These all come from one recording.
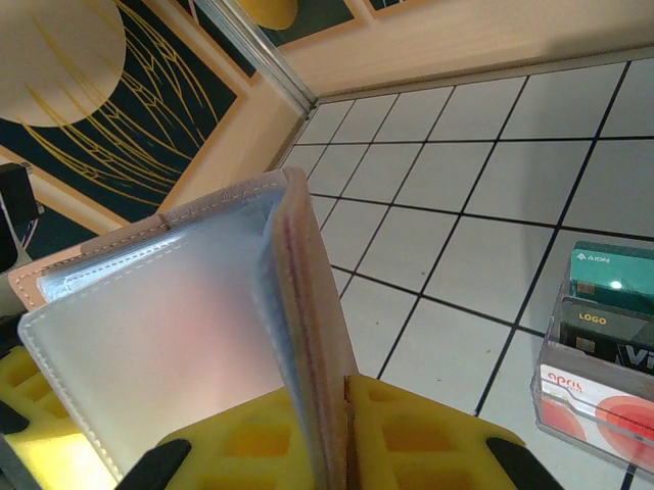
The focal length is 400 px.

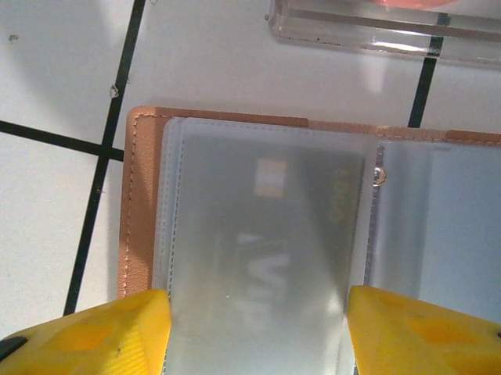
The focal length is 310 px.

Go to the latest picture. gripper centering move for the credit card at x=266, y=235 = 0.003 m to the right / 0.018 m up
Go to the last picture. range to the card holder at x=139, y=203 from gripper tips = 0.050 m
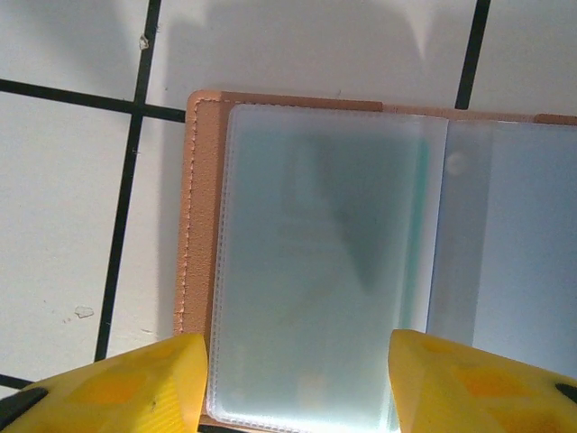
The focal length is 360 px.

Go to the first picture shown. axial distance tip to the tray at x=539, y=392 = 0.131 m
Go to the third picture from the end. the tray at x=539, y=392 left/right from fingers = 0.141 m to the right
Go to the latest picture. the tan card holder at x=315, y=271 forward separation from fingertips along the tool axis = 0.019 m
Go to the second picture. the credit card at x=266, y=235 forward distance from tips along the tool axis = 0.010 m
